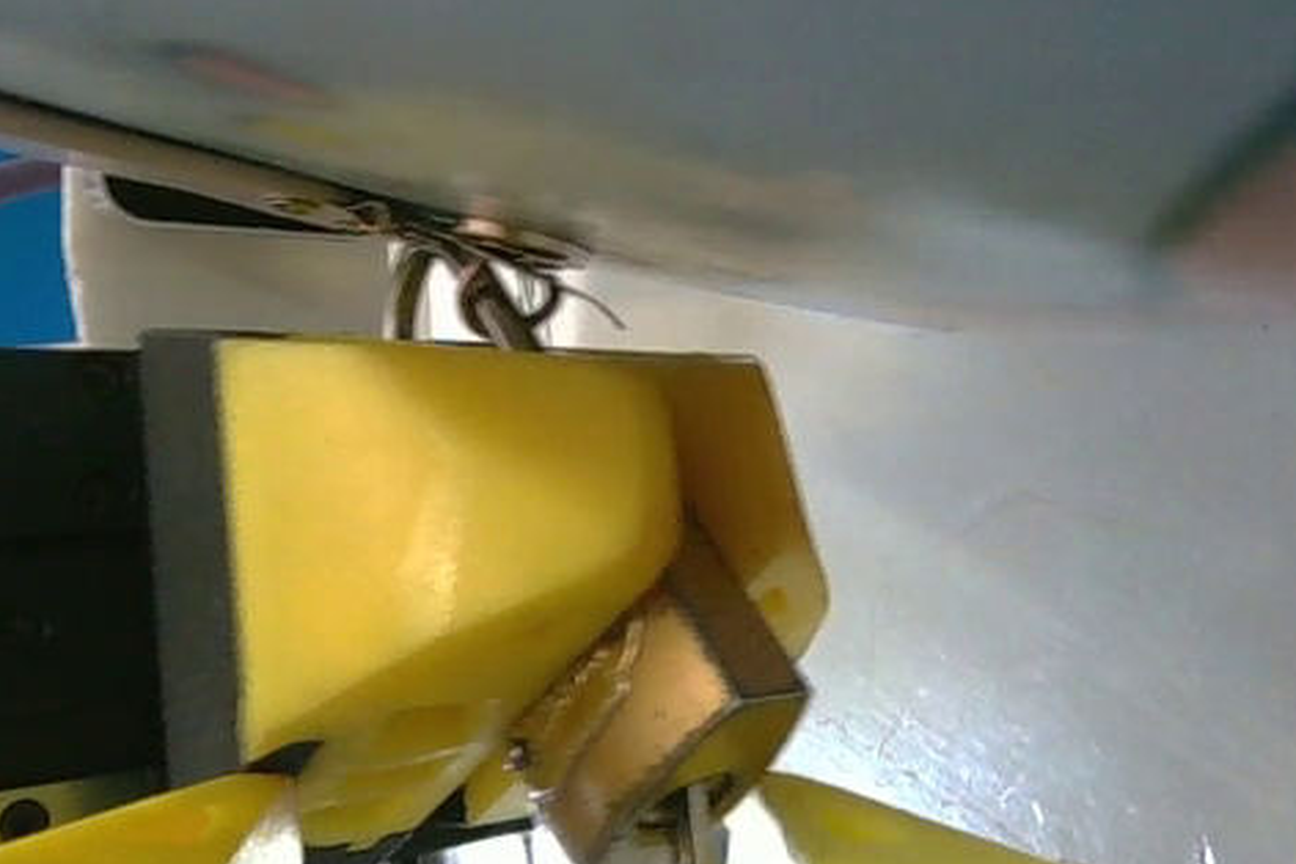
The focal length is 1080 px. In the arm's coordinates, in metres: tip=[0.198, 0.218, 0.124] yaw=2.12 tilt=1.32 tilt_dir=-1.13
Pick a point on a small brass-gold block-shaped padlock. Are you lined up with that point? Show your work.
Small brass-gold block-shaped padlock: at (672, 705)
Where the gripper would land if lowered vertically: (527, 819)
Gap right in the image ≈ 0.013 m
Gap up in the image ≈ 0.019 m
Image right, in the arm's axes = (cos(yaw), sin(yaw)) = (cos(2.12), sin(2.12)) = (-0.522, 0.853)
Image up, in the arm's axes = (-sin(yaw), cos(yaw)) = (-0.853, -0.522)
Move = gap right × image right + gap up × image up = 0.013 × (-0.522, 0.853) + 0.019 × (-0.853, -0.522) = (-0.023, 0.001) m
New position = tip + move = (0.198, 0.218) + (-0.023, 0.001) = (0.175, 0.219) m
Distance to move = √((-0.023)² + 0.001²) = 0.023 m
Lined up (within 0.02 m)? 0.023 ≥ 0.02, so no
